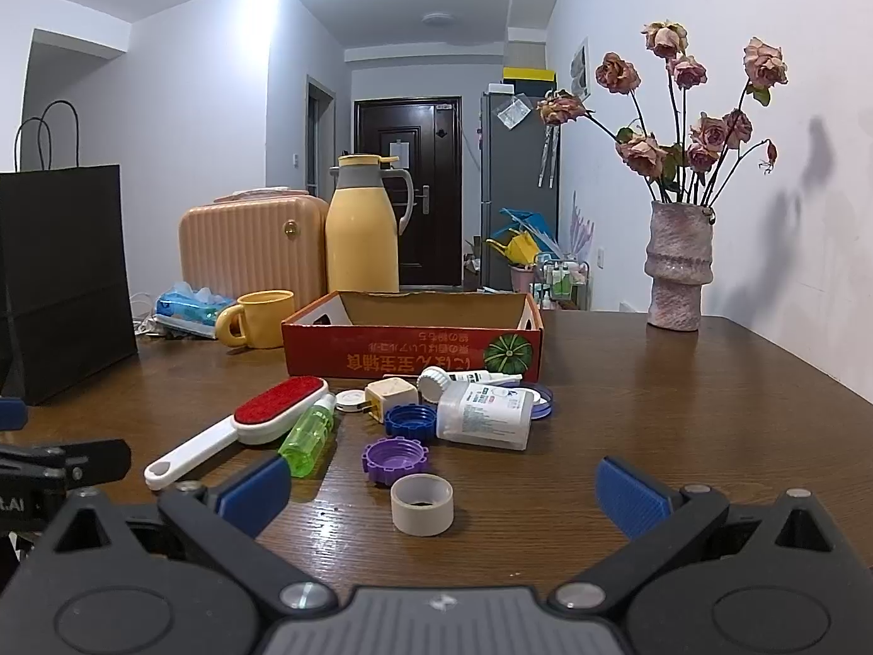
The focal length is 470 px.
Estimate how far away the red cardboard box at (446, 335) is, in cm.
59.0
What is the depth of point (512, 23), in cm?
329.4
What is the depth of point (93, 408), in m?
0.481
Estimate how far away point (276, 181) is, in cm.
300.6
